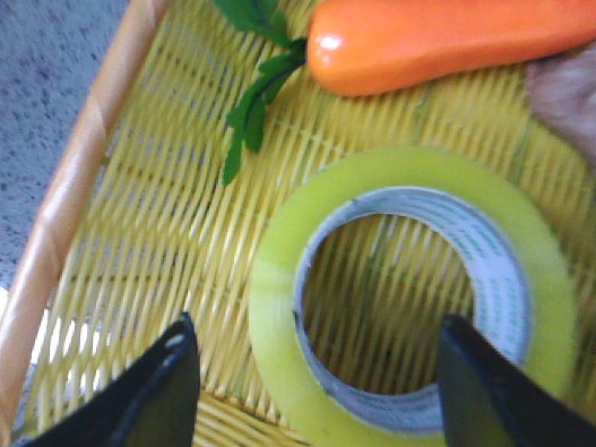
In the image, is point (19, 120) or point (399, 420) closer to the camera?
point (399, 420)

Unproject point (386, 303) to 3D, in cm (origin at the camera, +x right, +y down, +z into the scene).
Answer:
(3.8, 3.4, 23.7)

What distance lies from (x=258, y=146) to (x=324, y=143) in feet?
0.10

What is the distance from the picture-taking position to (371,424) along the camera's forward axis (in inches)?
7.11

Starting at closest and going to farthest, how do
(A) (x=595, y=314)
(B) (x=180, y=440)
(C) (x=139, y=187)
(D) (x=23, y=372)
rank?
(B) (x=180, y=440), (D) (x=23, y=372), (C) (x=139, y=187), (A) (x=595, y=314)

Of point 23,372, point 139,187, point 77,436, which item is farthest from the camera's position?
point 139,187

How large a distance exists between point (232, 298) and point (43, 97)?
0.13 m

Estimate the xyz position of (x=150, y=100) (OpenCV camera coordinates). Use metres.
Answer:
(-0.053, -0.045, 0.202)

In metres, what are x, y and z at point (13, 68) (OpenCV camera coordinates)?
(-0.130, -0.071, 0.258)

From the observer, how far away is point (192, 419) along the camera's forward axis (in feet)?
0.35

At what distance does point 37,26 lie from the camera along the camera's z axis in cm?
26.2

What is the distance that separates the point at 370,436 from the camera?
180 millimetres

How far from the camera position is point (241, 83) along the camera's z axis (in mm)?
243

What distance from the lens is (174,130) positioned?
215 mm

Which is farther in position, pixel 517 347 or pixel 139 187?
pixel 139 187

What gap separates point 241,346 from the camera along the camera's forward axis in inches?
9.17

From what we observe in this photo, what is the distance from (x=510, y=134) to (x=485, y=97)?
0.78 inches

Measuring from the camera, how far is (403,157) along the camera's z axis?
0.19 m

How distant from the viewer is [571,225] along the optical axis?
243mm

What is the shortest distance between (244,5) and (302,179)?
0.07 meters

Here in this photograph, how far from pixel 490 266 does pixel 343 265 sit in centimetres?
6.4

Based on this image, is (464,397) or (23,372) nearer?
(464,397)

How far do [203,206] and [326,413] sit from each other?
0.329ft
